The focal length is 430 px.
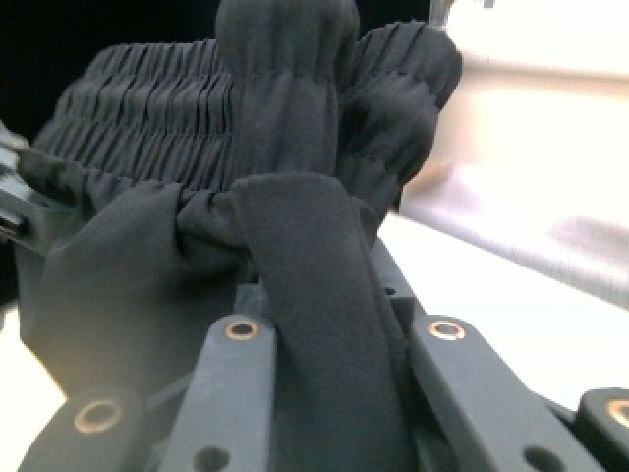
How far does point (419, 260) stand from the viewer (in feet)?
1.76

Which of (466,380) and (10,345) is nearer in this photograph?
(466,380)

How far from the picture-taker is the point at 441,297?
480 millimetres

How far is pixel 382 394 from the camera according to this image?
6.8cm

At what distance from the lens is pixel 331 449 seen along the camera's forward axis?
0.221 feet

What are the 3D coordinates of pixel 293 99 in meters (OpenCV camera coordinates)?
(-0.004, -0.028, 0.088)

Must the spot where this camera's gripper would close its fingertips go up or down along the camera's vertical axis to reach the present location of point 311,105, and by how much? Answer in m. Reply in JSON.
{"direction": "up", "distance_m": 0.033}

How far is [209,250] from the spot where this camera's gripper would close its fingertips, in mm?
29

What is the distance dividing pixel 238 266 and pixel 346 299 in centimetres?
5.3

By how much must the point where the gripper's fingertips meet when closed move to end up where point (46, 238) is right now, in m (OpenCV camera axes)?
(-0.096, -0.005, 0.033)

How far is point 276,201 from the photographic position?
0.08m

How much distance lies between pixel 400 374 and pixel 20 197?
0.14 metres

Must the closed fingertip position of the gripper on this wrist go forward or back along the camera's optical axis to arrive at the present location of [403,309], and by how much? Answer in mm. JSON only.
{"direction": "back", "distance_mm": 31}

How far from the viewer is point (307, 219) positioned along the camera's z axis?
0.07m

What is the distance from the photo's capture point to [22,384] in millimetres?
400

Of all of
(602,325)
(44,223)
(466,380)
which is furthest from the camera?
(602,325)

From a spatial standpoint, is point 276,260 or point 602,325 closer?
point 276,260

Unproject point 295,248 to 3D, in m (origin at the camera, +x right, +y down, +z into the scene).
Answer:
(-0.003, 0.002, 0.073)

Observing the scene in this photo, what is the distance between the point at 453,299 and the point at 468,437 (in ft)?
1.46

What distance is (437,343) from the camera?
67mm

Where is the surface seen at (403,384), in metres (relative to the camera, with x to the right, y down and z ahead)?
(0.014, 0.024, 0.071)

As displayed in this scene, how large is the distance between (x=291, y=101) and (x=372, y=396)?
0.06 meters

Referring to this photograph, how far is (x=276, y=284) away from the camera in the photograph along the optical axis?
0.07 metres

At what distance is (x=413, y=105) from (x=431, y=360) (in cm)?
6.3

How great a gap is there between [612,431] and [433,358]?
0.02 metres

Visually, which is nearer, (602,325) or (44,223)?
(44,223)

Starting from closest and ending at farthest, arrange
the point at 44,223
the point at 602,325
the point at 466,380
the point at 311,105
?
the point at 466,380
the point at 311,105
the point at 44,223
the point at 602,325
